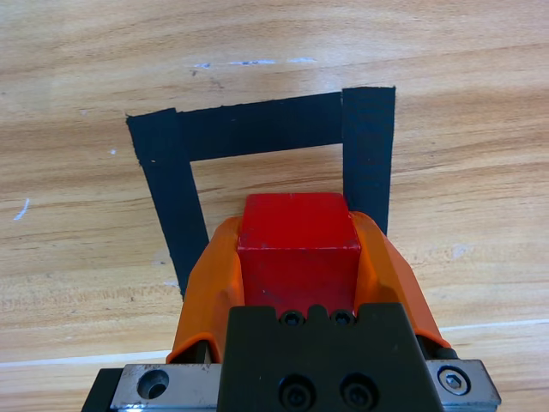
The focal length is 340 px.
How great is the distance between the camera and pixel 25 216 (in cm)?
15.0

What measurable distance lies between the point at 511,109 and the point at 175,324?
0.183 metres

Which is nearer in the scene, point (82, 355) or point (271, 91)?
point (271, 91)

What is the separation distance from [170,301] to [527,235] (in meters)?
0.176

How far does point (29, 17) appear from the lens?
113mm

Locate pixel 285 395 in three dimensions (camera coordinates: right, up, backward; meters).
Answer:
(0.002, -0.036, -0.064)

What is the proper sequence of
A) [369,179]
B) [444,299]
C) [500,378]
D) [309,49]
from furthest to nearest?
[500,378]
[444,299]
[369,179]
[309,49]

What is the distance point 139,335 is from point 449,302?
0.550ft

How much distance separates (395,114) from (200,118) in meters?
0.075

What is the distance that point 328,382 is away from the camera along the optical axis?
63 millimetres

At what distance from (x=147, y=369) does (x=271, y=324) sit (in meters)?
0.031

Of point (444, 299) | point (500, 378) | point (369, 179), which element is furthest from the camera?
point (500, 378)

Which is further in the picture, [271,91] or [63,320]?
[63,320]

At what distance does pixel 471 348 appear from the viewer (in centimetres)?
19.1

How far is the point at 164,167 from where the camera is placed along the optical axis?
0.139 meters

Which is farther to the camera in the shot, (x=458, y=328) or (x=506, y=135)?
(x=458, y=328)

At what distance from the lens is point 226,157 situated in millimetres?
137

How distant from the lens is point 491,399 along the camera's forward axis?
0.067 meters

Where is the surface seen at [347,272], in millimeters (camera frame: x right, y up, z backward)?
(26, -22, -116)

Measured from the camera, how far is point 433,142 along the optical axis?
0.134 metres

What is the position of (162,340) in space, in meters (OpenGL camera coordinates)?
(-0.062, -0.073, -0.187)

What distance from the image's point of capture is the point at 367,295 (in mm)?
108
